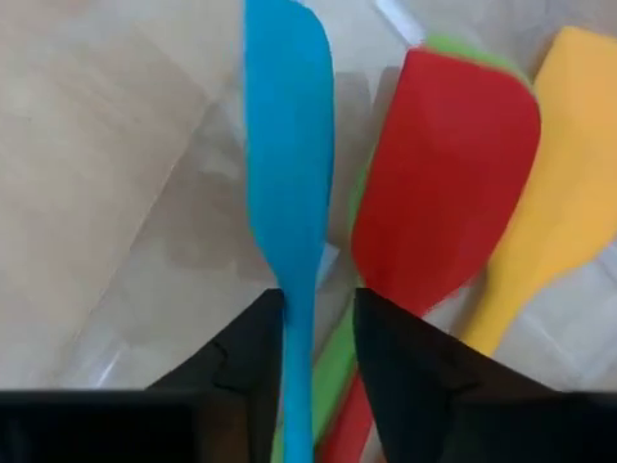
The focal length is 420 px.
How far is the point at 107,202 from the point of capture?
5.09 inches

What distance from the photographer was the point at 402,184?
0.11 metres

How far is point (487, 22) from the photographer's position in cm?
11.8

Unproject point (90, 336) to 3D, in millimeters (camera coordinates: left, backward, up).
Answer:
(76, -139, -37)

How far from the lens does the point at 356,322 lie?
0.338ft

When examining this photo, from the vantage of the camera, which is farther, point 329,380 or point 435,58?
point 329,380

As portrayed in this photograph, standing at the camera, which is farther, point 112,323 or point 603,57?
point 112,323

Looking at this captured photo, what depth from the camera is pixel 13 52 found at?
11.9 centimetres

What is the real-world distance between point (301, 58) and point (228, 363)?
0.07m

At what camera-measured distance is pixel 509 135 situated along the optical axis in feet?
0.35

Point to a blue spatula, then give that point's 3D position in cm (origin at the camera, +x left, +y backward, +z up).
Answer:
(288, 129), at (0.5, -9.3, 2.3)

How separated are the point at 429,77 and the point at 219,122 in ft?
0.20

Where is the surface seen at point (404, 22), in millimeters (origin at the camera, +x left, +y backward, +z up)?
(-26, -117, 57)

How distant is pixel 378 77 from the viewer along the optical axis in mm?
120

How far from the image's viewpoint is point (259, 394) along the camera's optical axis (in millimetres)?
65

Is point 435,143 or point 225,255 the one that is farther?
point 225,255

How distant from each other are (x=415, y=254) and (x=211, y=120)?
7.0cm

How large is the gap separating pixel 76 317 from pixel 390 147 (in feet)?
0.38
